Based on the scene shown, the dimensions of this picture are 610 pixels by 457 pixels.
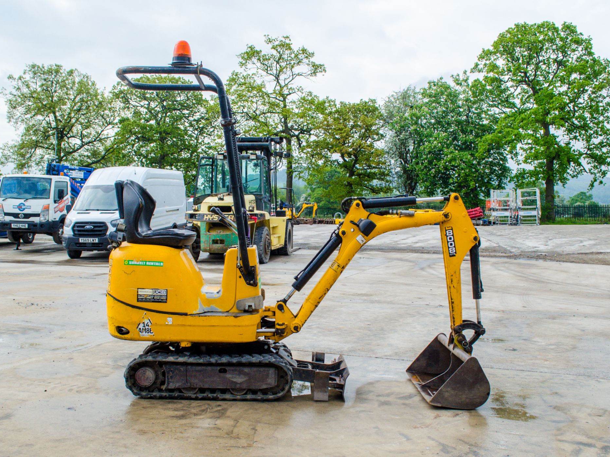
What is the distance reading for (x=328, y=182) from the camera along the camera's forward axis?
42485 millimetres

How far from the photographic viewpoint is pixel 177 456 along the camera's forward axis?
125 inches

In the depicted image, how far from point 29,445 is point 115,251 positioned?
154 cm

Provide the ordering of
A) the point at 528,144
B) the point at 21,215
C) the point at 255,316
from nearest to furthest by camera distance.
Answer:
the point at 255,316, the point at 21,215, the point at 528,144

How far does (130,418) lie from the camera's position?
3.78 meters

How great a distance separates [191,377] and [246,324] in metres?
0.63

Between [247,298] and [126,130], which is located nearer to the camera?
[247,298]

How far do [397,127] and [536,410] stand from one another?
1640 inches

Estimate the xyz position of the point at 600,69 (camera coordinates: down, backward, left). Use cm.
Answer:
(-1014, -3233, -1881)

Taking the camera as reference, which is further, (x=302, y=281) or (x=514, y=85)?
(x=514, y=85)

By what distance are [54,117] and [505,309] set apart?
4019 centimetres

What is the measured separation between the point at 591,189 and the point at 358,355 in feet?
122

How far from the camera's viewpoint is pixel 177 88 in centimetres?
411

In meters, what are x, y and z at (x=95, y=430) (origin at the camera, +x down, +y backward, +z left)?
(1.43, -3.56, 1.48)

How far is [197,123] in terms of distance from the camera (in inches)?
1603

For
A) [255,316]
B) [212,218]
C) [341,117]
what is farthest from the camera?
[341,117]

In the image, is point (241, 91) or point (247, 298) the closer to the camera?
point (247, 298)

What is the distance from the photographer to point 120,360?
509 centimetres

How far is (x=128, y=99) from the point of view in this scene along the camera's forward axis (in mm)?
40395

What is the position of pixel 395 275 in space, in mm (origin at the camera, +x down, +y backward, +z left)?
(1071, -11414, -2045)

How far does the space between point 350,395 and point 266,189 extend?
35.0 ft

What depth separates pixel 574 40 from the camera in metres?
32.9

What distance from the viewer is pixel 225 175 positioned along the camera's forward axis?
1441 cm
